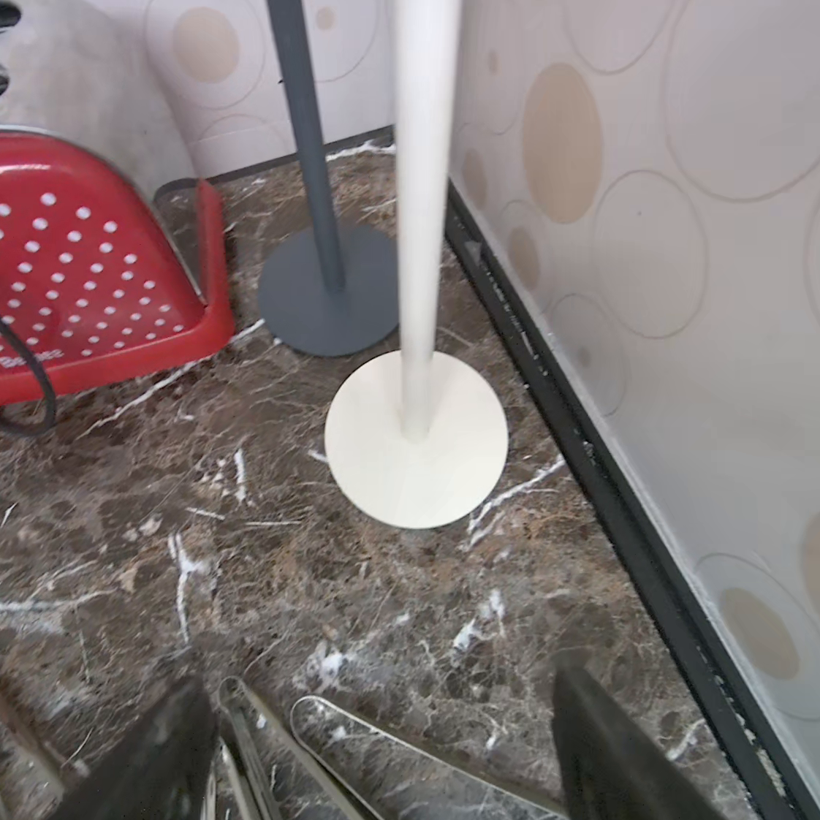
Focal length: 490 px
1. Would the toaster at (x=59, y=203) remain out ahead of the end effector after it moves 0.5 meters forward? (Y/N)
N
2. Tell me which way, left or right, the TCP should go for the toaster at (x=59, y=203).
It's left for the toaster at (x=59, y=203).
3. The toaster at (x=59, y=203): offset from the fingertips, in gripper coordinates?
The gripper should go 0.180 meters left, 0.066 meters up and 0.227 meters forward.
